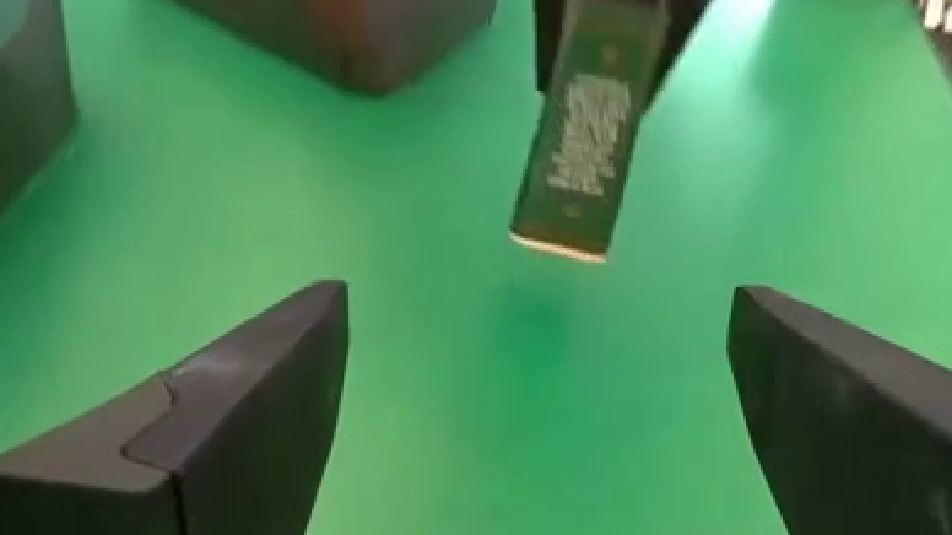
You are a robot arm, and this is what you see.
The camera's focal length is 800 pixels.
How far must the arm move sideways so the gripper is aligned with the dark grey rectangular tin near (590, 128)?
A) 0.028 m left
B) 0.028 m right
B) 0.028 m right
